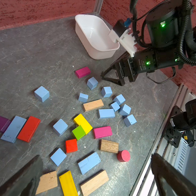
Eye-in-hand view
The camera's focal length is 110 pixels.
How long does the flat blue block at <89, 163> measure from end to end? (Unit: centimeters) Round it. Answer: 6 cm
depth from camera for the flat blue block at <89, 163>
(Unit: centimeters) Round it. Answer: 30 cm
